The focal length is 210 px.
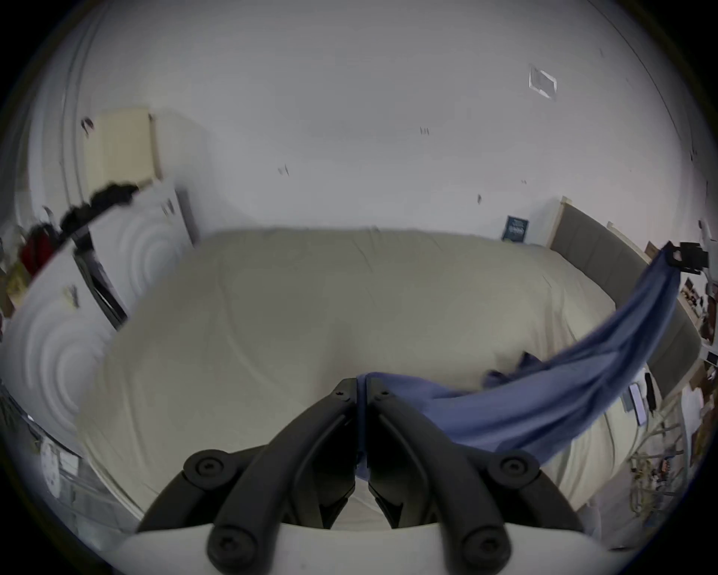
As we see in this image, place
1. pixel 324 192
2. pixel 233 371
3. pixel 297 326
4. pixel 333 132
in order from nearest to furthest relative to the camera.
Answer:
pixel 233 371
pixel 297 326
pixel 333 132
pixel 324 192

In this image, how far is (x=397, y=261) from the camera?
85.5 centimetres

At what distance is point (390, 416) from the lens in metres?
0.074

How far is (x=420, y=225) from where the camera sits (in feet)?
3.372

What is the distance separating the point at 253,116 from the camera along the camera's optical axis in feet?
2.351

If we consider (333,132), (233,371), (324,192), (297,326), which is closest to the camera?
(233,371)

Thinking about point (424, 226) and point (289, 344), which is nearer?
point (289, 344)

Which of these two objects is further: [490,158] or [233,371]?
[490,158]

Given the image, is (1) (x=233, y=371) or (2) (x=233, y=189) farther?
(2) (x=233, y=189)

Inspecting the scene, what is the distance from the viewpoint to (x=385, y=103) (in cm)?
70.0

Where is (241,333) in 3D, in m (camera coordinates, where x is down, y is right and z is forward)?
(0.130, -0.339, 0.545)

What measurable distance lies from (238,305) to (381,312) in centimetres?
47.4

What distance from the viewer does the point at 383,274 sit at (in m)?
0.783

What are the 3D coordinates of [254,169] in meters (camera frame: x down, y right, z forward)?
(-0.599, -0.525, 0.876)

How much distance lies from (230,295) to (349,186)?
706 mm

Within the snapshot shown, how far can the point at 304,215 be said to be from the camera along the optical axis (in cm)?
102.2

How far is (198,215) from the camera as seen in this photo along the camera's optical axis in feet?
3.293

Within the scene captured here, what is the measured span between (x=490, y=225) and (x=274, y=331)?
1.151 m

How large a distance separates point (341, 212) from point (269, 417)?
3.009ft

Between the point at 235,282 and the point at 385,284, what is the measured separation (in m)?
0.579

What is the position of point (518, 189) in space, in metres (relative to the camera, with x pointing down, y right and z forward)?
(-0.534, 0.867, 0.861)

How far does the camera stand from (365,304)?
2.132 feet

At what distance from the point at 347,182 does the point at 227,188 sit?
65.4cm
